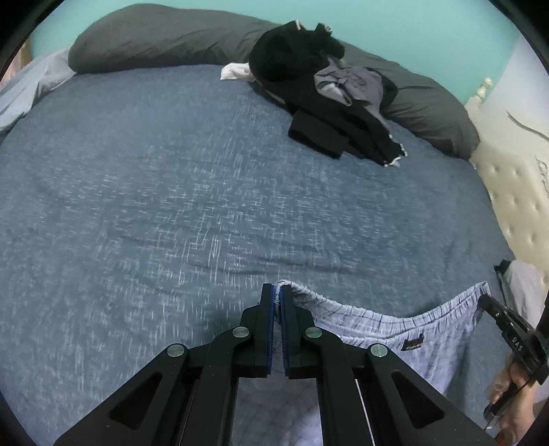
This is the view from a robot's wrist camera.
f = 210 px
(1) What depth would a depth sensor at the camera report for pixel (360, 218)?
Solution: Around 12.5in.
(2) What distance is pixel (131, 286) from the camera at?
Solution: Around 6.8in.
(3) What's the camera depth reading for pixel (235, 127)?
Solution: Around 13.4in.
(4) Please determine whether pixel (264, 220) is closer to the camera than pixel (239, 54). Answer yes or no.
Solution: Yes.
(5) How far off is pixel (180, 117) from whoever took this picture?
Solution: Around 12.7in.
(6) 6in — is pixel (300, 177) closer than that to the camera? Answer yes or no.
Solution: No.
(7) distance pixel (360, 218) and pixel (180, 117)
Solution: Around 14.3in.
